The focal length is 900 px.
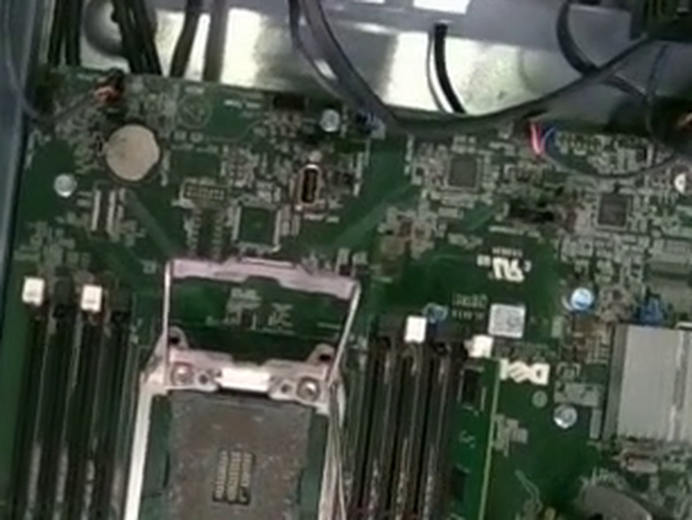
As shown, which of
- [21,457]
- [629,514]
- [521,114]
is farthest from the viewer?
[521,114]

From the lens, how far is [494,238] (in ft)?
1.13

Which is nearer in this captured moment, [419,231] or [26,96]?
[26,96]

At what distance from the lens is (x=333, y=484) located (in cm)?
32.8

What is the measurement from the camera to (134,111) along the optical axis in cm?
32.7

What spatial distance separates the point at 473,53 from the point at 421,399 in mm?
136

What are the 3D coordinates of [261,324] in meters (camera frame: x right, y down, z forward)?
(-0.032, 0.024, 0.330)

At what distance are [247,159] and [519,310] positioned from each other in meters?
0.12

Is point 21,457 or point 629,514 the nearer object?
point 629,514

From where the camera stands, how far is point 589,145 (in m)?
0.35

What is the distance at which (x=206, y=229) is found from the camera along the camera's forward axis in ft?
1.08

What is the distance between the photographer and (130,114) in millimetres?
327

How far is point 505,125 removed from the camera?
34.6 centimetres

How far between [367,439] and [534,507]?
0.226ft

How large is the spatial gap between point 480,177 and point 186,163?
110 millimetres

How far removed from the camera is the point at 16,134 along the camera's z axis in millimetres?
316

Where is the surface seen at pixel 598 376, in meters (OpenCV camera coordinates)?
(0.093, 0.044, 0.347)
